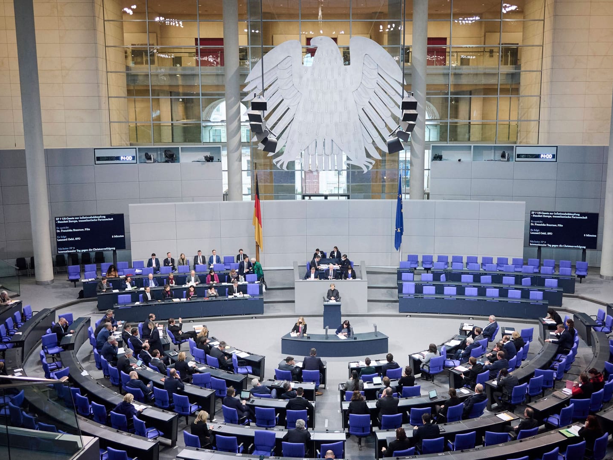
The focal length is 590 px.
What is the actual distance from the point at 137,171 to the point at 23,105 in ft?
15.7

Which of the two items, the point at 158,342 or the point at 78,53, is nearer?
the point at 158,342

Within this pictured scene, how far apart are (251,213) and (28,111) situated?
8.25 m

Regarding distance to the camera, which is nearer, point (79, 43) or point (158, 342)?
point (158, 342)

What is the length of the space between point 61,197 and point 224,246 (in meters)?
6.94

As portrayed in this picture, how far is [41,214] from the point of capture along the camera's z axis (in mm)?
20675

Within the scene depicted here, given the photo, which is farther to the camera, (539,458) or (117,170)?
(117,170)

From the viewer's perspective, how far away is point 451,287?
18.2 m

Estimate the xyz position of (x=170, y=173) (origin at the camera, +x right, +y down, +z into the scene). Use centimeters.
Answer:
(-538, -225, 2337)

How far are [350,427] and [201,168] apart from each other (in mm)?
15056

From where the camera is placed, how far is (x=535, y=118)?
24580 mm

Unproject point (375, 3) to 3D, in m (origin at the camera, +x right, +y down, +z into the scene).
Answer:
(2.80, -9.15, 23.65)

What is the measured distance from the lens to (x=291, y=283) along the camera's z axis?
20.6 meters

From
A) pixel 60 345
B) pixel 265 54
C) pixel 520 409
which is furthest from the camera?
pixel 265 54

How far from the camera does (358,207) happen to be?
21.9 meters

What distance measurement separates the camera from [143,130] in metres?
25.3

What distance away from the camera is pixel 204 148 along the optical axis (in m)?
25.1

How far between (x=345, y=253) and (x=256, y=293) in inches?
192

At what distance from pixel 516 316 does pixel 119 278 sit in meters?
12.6

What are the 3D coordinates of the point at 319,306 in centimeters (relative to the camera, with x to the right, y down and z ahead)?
(42, 235, 1820)

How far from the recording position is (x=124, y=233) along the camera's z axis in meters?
23.1

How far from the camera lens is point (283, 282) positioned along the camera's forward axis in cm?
2058

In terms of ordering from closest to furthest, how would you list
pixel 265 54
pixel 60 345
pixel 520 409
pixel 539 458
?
pixel 539 458
pixel 520 409
pixel 60 345
pixel 265 54
